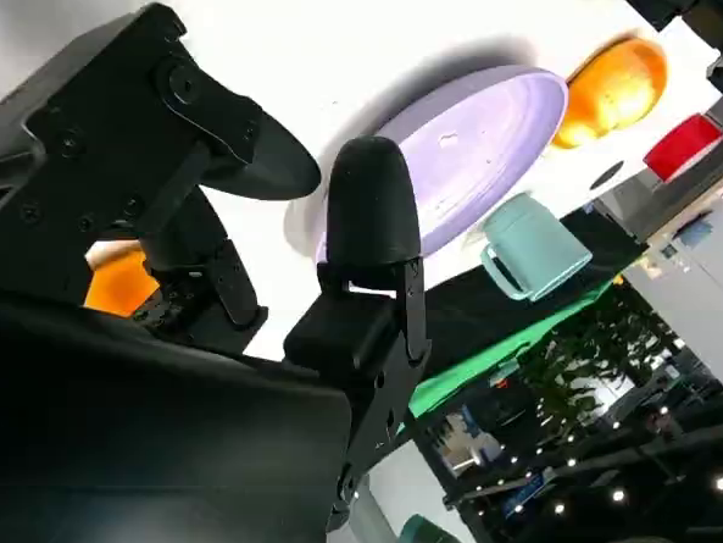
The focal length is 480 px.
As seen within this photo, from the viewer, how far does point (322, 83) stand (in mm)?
204

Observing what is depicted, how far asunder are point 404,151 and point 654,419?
14.587ft

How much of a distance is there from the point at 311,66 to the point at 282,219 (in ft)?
0.327

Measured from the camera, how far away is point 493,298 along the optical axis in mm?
992

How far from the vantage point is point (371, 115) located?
242 mm

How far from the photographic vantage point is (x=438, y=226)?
404 millimetres

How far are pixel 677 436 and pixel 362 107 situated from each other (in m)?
4.507

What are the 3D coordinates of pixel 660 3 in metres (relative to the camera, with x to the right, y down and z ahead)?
(0.123, -0.111, 0.196)

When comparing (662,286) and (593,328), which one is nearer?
(662,286)

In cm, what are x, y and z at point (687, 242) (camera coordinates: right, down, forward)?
(142.2, -12.8, 207.2)

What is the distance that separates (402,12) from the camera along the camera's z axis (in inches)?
7.71

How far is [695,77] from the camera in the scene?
0.518 m

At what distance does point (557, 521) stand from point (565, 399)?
1083mm

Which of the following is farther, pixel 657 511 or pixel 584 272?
pixel 657 511

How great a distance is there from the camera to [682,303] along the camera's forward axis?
90.69 inches

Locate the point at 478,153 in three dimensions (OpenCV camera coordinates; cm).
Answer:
(8.4, -8.5, 34.5)

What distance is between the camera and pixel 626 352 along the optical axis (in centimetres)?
388.1

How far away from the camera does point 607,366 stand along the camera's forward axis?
3.924 m

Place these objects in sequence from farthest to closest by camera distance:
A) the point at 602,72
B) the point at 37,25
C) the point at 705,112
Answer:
the point at 705,112
the point at 602,72
the point at 37,25

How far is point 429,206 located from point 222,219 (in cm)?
18.3

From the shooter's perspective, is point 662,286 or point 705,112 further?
point 662,286

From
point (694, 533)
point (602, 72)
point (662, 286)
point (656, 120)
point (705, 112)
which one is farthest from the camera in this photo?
point (694, 533)

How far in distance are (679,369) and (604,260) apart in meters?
3.342
